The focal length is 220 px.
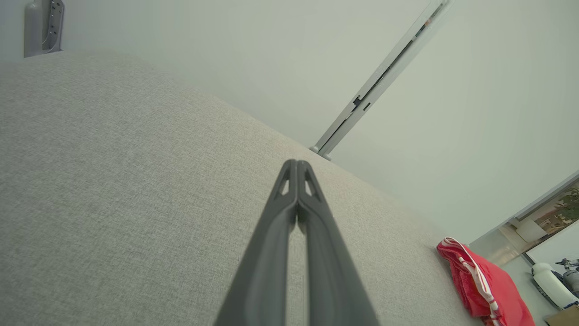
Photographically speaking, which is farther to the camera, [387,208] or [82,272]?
[387,208]

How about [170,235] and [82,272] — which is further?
[170,235]

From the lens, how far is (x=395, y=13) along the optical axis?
26.16 inches

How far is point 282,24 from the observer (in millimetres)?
687

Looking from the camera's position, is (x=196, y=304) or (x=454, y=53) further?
(x=454, y=53)

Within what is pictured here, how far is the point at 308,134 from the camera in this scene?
892 mm

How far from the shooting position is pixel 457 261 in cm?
44.1

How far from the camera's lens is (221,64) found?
754 mm

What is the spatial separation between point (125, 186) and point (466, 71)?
3.250 ft

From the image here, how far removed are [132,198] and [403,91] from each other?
85.3 cm

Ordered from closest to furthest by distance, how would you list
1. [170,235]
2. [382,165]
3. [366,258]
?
[170,235]
[366,258]
[382,165]

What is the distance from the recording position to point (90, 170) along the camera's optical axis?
20.3cm

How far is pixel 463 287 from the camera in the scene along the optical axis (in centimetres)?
40.1

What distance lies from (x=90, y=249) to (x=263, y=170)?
0.722 feet

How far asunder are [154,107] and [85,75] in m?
0.103

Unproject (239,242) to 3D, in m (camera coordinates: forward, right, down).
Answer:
(0.235, -0.054, 0.093)

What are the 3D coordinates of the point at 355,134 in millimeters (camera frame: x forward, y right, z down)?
(882, 264, -84)

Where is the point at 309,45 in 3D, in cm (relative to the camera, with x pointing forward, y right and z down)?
(72.0, 6.5, -35.9)

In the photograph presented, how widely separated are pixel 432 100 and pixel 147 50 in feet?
3.357

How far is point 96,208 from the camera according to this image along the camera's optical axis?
7.17 inches

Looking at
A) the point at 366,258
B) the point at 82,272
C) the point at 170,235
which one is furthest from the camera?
the point at 366,258

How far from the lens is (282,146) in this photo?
447 millimetres

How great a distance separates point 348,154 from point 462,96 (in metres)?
0.460
